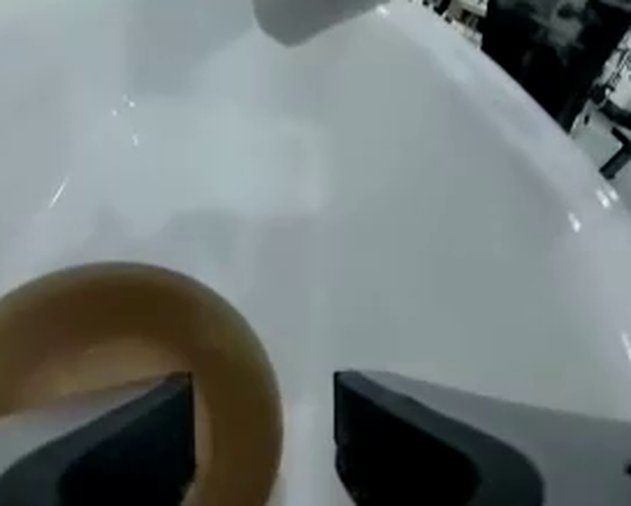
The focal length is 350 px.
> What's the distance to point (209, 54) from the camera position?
25.0cm
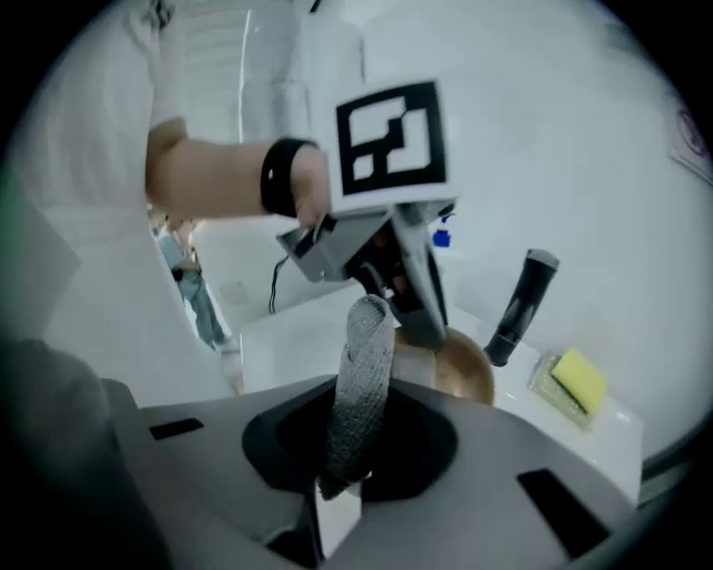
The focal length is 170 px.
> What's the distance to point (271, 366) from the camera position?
25.5cm
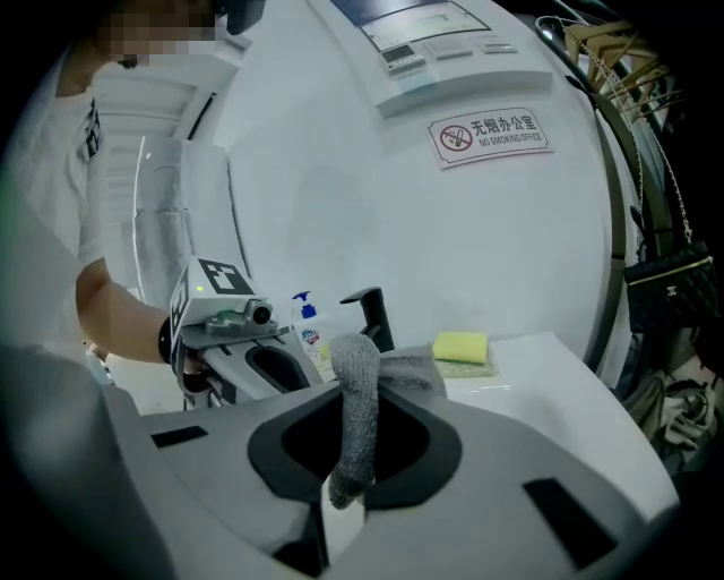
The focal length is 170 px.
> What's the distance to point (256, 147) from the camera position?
44.4cm
